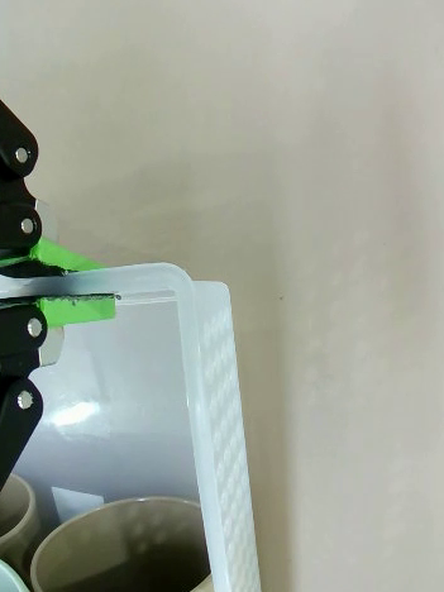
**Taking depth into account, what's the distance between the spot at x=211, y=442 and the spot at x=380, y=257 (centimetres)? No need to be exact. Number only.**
11

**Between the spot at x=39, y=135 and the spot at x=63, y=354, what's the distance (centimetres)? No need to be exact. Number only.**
13

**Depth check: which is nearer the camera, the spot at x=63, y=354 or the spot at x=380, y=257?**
spot at x=380, y=257

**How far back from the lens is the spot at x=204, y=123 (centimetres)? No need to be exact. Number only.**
22

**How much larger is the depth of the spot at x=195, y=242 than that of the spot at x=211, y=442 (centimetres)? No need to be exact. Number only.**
9

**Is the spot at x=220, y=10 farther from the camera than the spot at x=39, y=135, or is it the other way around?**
spot at x=39, y=135

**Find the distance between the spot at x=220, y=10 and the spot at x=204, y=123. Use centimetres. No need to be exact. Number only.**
7

